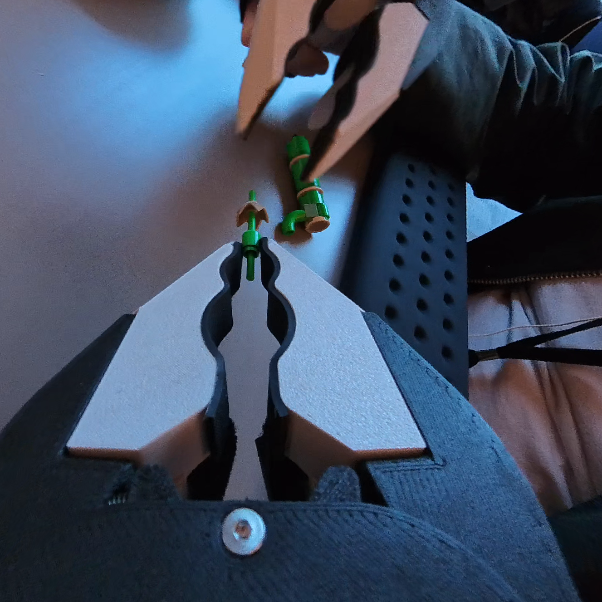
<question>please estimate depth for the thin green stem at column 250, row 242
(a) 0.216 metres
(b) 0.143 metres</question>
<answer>b</answer>
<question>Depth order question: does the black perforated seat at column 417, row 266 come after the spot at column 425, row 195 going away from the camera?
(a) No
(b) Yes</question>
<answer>a</answer>
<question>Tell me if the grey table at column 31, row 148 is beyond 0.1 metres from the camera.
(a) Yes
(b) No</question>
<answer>a</answer>
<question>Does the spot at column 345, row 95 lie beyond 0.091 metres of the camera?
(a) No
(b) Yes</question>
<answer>b</answer>
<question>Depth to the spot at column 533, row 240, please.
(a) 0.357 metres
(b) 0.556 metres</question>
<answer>a</answer>
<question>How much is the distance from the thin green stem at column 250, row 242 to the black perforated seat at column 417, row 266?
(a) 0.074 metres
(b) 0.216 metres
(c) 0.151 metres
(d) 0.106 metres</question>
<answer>c</answer>
